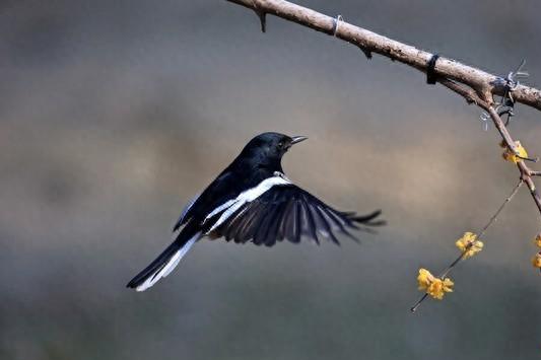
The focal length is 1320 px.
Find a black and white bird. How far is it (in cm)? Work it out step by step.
Pixel: (253, 209)
Opposite edges: (127, 284), (379, 211)
Apparent size = sqrt((379 - 127)^2 + (284 - 211)^2) = 262 px
Real size: about 21.5 cm
Depth = focal length * real size / apparent size = 1320 * 21.5 / 262 = 108.3 cm
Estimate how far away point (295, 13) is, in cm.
99.6
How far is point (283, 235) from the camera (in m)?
1.025
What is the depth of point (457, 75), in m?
1.006
